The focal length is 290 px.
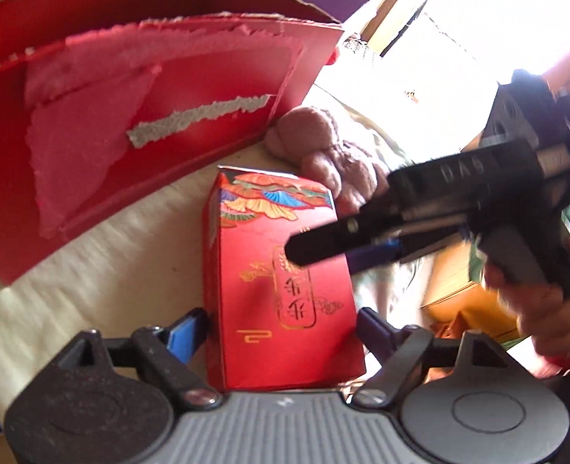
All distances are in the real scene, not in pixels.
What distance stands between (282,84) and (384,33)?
5.280 feet

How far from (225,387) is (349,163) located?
19.6cm

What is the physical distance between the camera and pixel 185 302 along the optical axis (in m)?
0.167

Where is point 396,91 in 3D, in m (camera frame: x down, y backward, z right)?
(-0.314, -0.556, 0.246)

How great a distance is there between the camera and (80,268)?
14.7cm

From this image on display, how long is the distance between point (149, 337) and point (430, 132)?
58.3cm

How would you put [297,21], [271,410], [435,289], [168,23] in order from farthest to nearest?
[435,289] > [297,21] > [168,23] > [271,410]

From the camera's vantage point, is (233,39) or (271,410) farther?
(233,39)

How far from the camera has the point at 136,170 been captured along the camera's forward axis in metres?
0.160

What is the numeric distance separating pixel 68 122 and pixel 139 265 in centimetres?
10.0

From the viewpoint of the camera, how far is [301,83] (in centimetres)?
23.3

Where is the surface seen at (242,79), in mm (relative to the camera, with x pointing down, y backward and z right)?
(-100, -170, -28)

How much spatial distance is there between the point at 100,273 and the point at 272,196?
12.1 centimetres

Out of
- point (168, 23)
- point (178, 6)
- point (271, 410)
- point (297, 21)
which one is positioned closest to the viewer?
point (271, 410)

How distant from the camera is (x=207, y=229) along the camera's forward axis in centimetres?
18.1

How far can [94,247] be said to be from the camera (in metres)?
0.158

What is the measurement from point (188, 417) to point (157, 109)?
14.3cm

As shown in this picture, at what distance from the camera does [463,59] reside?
5.586 feet

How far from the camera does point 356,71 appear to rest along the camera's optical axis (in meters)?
0.510

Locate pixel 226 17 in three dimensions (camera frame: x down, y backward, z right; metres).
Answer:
(-0.109, -0.115, -0.029)

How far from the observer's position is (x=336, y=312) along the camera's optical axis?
0.151 m

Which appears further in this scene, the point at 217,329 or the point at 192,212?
the point at 192,212

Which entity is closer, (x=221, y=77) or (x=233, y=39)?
(x=233, y=39)
